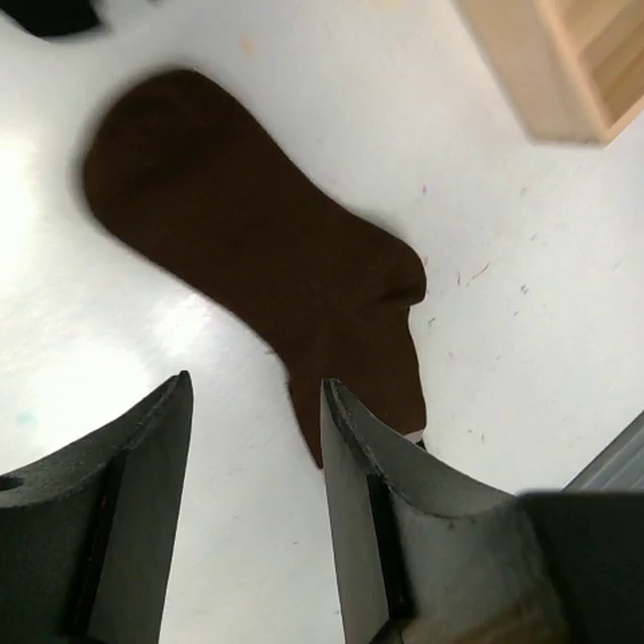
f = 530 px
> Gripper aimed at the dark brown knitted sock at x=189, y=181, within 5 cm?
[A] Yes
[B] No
[A]
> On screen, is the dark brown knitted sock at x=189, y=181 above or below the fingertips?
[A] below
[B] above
[B]
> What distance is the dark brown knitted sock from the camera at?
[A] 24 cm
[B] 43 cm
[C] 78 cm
[A]
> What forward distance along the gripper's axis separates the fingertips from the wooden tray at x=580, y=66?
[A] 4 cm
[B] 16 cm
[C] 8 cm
[B]
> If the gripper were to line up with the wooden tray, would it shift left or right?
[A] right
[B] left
[A]
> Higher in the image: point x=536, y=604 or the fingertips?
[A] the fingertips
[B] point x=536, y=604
[A]
